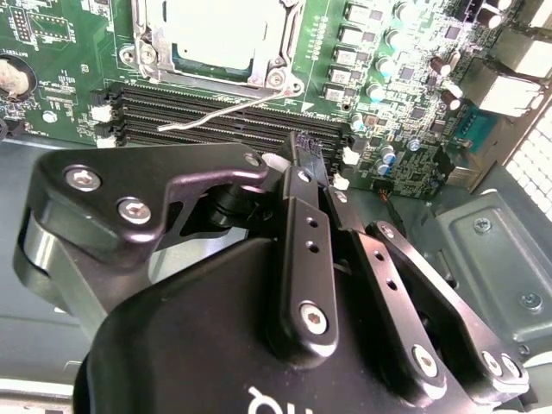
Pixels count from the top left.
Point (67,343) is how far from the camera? 13.1 centimetres.
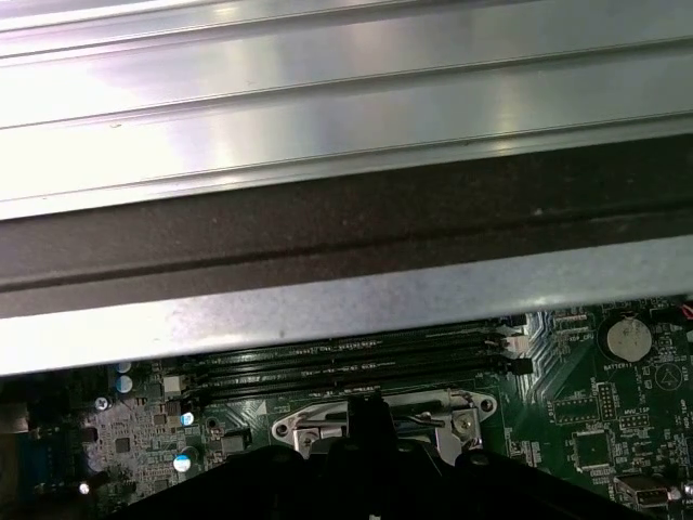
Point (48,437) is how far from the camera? 19.5 centimetres.
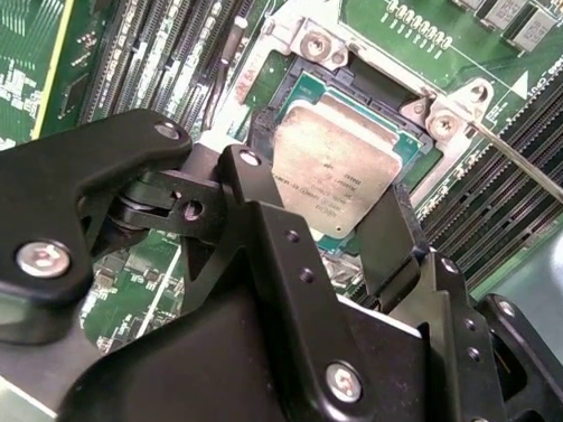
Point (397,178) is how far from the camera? 14.9 centimetres.
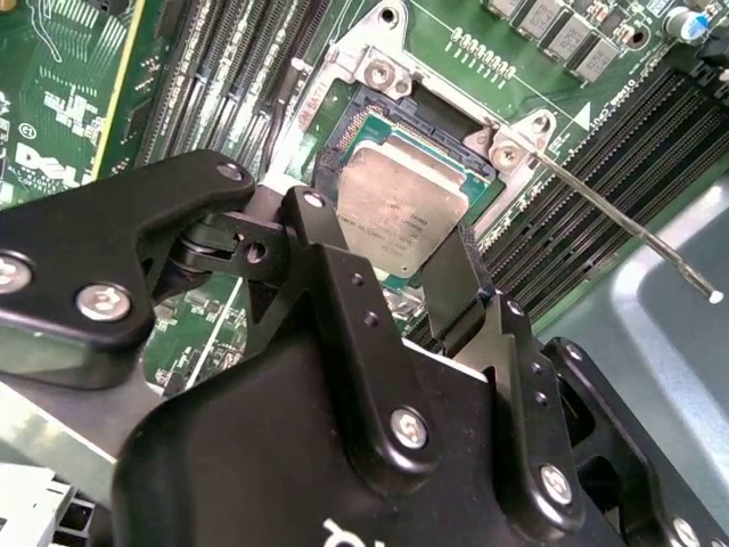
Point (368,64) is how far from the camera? 12.6 centimetres.
